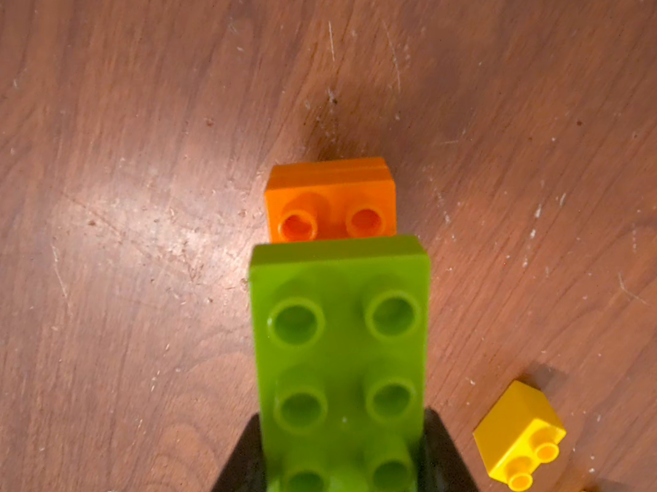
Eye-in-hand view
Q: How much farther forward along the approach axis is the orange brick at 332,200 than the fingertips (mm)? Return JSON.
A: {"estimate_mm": 31}
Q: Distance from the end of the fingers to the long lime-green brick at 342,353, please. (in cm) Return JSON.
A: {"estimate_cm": 3.1}
